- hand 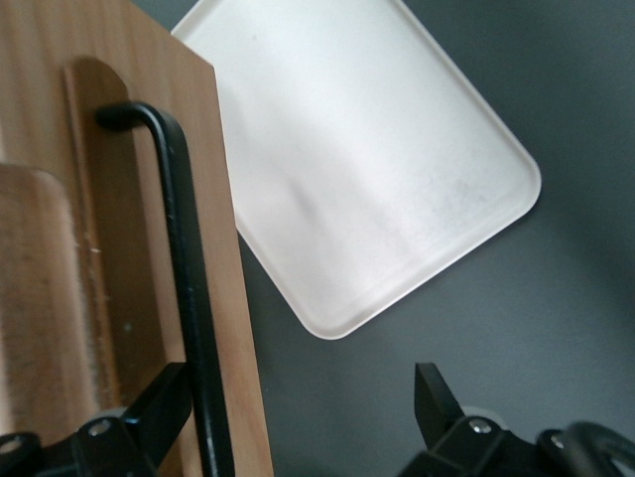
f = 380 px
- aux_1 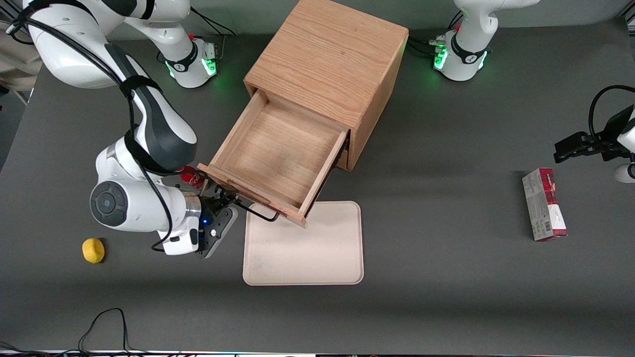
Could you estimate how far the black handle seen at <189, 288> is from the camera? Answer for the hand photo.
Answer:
5 inches
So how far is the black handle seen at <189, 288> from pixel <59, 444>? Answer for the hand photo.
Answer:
2 inches
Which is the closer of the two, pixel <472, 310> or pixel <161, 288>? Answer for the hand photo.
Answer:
pixel <161, 288>
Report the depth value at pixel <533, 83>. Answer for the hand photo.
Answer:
13 inches
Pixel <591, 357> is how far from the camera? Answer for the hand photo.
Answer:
13 inches
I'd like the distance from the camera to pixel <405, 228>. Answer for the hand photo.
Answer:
15 inches
